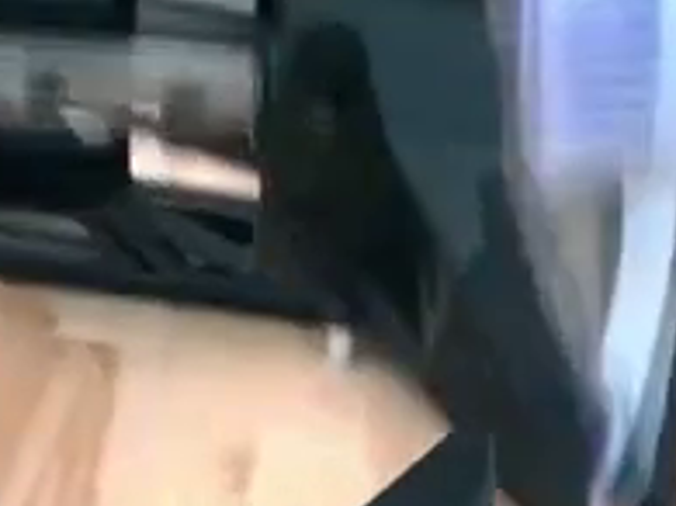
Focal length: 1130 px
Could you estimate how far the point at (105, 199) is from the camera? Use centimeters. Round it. It's roughly 20 centimeters from the lens.
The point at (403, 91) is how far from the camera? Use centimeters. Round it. 16 centimeters from the camera.
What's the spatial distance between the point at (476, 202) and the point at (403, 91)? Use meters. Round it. Somewhere around 0.02 meters.
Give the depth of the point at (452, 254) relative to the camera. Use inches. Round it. Roughly 6 inches.
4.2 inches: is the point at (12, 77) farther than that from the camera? yes
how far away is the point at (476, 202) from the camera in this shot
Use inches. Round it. That's 6 inches.
